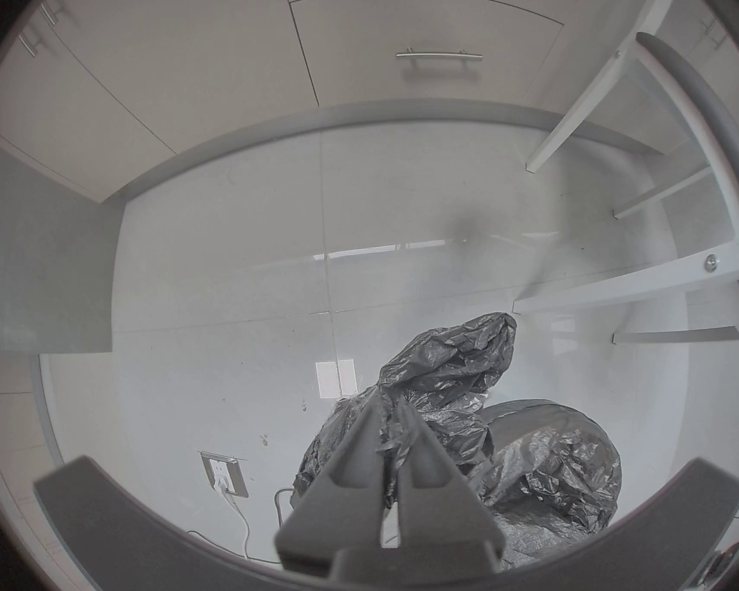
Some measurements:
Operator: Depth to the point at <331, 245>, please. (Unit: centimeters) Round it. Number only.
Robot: 45
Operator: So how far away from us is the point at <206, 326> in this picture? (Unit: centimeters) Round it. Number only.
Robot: 45
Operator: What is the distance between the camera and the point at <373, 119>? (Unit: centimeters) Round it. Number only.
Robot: 47
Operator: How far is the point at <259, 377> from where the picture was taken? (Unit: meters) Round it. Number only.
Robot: 0.43
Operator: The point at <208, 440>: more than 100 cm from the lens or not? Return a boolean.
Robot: false
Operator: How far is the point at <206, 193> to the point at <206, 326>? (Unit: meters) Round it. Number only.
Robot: 0.35
